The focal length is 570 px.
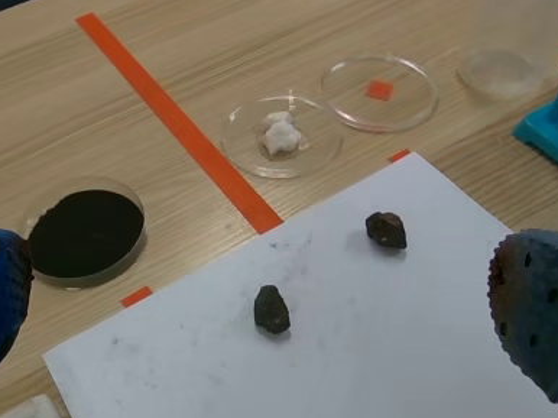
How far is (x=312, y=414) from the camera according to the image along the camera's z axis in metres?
0.306

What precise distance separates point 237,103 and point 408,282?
0.680 feet

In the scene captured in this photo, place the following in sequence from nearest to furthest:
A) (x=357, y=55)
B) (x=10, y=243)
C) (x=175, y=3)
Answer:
(x=10, y=243), (x=357, y=55), (x=175, y=3)

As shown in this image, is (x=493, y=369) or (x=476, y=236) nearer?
(x=493, y=369)

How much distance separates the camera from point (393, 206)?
0.405 metres

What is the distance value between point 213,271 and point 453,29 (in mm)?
331

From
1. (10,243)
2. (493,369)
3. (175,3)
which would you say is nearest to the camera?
(10,243)

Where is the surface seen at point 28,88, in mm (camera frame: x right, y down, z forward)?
(-219, -106, 486)

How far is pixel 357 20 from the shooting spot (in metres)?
0.550

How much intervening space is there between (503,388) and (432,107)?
0.764 feet

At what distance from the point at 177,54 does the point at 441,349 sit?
13.43 inches

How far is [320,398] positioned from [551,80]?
341 millimetres

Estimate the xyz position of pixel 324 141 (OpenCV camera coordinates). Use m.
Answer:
(0.033, -0.051, 0.445)

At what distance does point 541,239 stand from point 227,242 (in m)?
0.293

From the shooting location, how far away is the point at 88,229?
0.382 meters

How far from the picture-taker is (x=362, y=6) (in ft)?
1.858

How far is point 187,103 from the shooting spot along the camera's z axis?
47.4 centimetres

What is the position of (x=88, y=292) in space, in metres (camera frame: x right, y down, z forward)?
(-0.122, 0.054, 0.352)

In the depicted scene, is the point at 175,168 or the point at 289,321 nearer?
the point at 289,321

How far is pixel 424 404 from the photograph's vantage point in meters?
0.312

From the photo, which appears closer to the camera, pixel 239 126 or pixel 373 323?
pixel 373 323

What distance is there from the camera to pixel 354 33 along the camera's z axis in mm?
537

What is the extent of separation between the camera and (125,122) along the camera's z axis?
45.8cm
